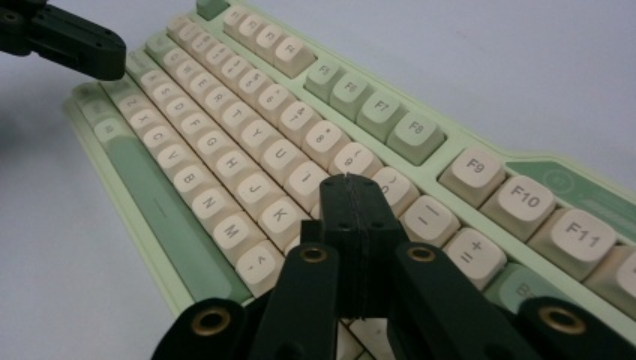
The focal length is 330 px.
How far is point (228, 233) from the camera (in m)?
0.134
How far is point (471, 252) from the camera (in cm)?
10.8
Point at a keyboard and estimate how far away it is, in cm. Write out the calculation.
Location: (239, 116)
Endpoints: (86, 150), (613, 184)
Size in the image = √((613 − 86)² + (184 − 150)²) = 528 px
Actual size ≈ 25.1 cm
Distance from the camera = focal length × actual size ÷ size in the image = 330 × 25.1 ÷ 528 = 15.7 cm
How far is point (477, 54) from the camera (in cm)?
20.3
